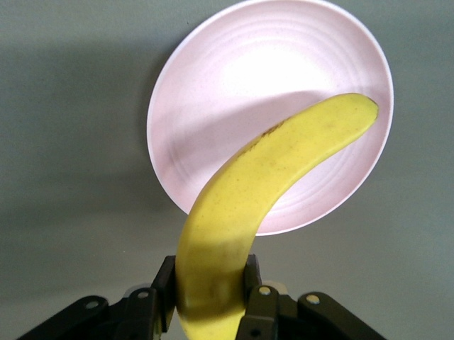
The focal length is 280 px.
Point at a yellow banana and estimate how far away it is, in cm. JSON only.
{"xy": [284, 170], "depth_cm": 14.1}
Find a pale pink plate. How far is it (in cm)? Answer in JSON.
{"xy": [234, 84], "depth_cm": 21.0}
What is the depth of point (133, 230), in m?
0.272
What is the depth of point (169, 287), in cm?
13.3
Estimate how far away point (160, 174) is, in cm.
22.4
